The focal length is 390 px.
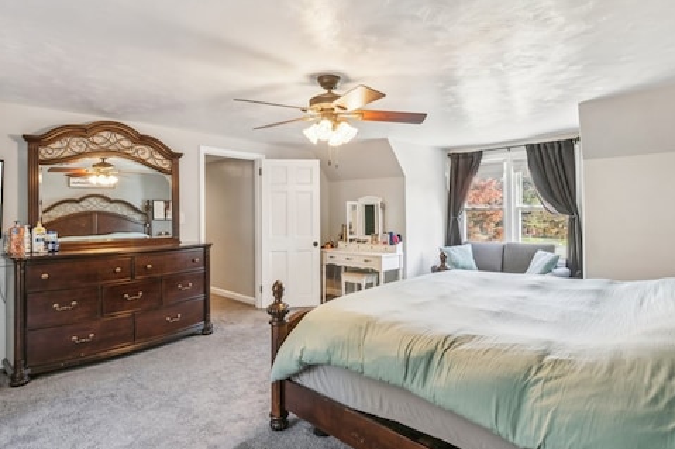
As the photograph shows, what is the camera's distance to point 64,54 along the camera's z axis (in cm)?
228

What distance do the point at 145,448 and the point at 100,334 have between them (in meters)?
1.58

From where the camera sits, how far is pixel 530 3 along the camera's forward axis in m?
1.70

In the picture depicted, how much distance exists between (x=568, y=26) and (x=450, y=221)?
4.18 m

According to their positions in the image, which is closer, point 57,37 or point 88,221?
point 57,37

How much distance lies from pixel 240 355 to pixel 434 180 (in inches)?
144

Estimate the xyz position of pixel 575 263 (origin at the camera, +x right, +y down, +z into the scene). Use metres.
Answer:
(2.87, 0.46, 4.73)

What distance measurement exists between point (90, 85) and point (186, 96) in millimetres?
658

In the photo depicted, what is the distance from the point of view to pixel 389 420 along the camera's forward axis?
1.98 metres

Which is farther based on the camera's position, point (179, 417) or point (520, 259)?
point (520, 259)

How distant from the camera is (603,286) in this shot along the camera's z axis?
2850mm

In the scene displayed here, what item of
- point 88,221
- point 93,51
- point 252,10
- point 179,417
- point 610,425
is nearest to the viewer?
point 610,425

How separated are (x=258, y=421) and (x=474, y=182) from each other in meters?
4.46

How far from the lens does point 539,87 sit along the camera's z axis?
2928 millimetres

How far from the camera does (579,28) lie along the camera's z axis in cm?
196

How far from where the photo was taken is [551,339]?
5.70ft

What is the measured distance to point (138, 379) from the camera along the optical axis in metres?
3.24

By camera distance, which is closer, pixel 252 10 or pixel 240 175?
pixel 252 10

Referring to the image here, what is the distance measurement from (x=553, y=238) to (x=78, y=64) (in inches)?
211

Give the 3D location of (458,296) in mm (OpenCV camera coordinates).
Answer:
(826, 478, 2696)

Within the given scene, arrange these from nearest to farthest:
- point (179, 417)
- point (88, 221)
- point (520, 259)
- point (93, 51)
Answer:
point (93, 51)
point (179, 417)
point (88, 221)
point (520, 259)

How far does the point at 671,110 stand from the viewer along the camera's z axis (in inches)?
122

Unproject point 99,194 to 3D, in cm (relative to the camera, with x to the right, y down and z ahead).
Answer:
(-233, -30, 387)
